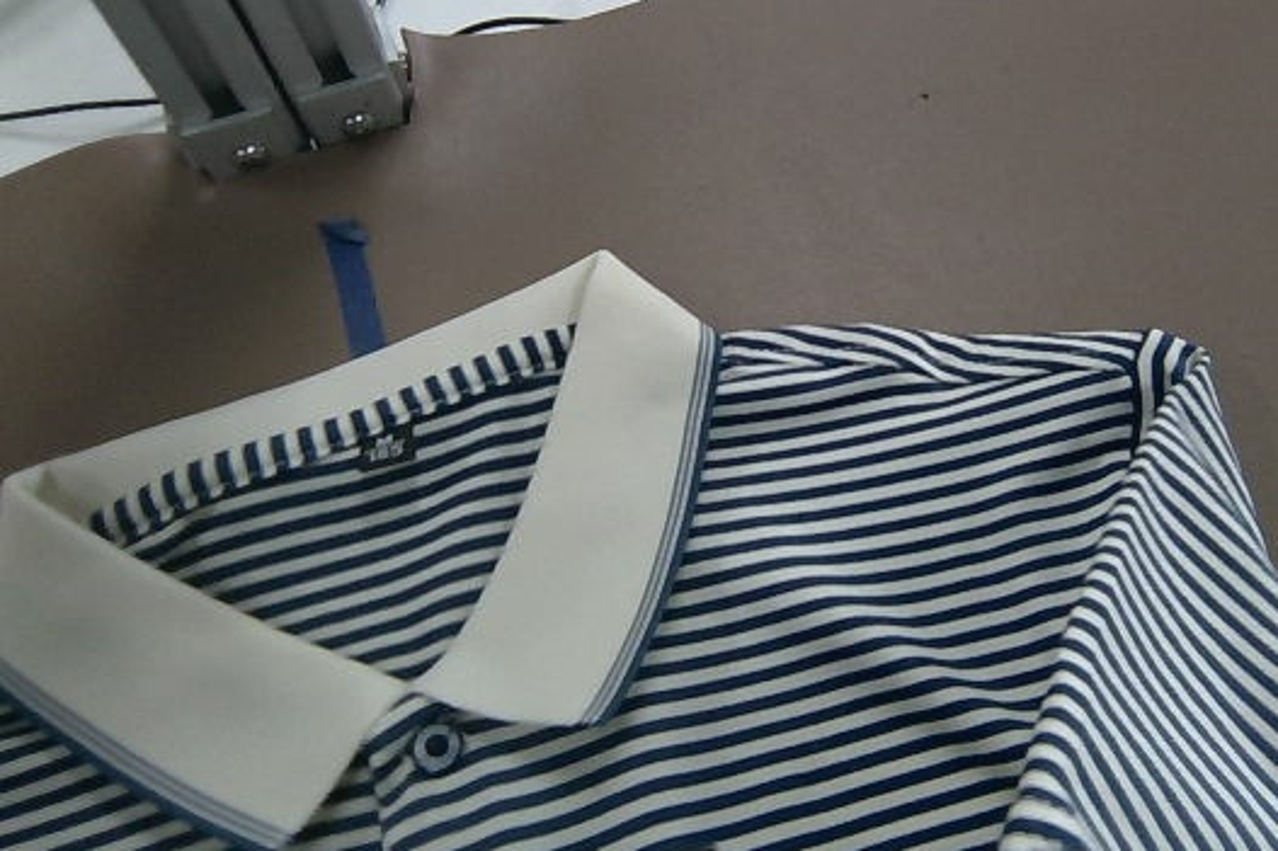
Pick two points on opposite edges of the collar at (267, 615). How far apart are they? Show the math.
Real size ~ 16.8 cm
Edge pixels: (25, 707), (699, 452)
Apparent size = sqrt((699 - 25)**2 + (707 - 452)**2) = 721 px
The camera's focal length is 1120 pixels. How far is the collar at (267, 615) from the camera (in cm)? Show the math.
Distance from the camera = focal length * real size / apparent size = 1120 * 16.8 / 721 = 26.1 cm
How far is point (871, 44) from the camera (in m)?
0.379
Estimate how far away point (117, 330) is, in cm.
32.2
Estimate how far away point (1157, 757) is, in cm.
22.9
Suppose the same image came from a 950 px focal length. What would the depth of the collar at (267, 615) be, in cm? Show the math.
Distance from the camera = focal length * real size / apparent size = 950 * 16.8 / 721 = 22.1 cm
